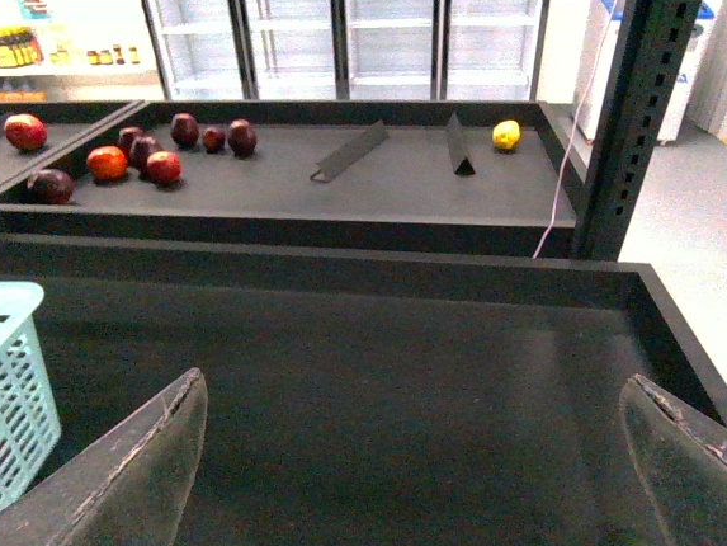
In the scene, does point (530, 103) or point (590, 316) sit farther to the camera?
point (530, 103)

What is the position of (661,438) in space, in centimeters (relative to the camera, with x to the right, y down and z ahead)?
(5.2, 2.9, 8.6)

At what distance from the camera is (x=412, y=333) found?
0.72 m

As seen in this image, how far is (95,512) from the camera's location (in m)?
0.07

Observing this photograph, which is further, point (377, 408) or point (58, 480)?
point (377, 408)

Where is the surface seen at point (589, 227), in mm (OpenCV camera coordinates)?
(350, -70, 776)

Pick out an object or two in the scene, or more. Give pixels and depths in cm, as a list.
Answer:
- basket (4, 387): 48.0 cm

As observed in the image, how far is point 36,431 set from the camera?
513 millimetres

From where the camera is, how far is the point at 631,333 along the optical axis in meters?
0.70

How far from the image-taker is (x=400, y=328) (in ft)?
2.39

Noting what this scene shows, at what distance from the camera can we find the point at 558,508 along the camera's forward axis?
1.618ft

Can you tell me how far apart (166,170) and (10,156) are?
552 millimetres

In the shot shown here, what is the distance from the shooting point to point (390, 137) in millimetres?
1429

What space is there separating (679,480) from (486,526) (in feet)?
1.50

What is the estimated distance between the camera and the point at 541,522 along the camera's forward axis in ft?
1.58

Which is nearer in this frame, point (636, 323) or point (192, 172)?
point (636, 323)

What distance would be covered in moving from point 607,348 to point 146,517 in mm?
709

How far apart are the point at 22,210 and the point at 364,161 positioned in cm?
73.8
